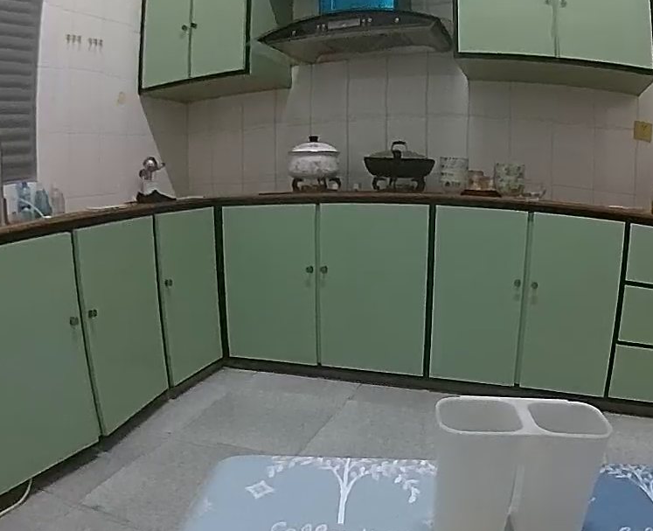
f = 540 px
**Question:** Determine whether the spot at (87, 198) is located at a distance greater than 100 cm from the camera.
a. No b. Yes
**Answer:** b

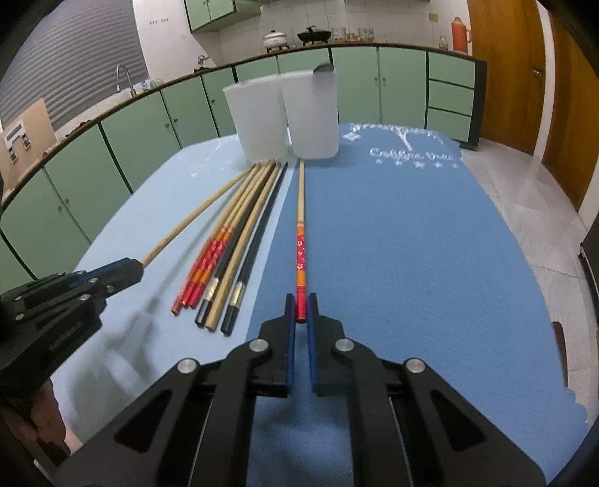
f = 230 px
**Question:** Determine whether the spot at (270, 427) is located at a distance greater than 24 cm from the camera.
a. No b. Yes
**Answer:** a

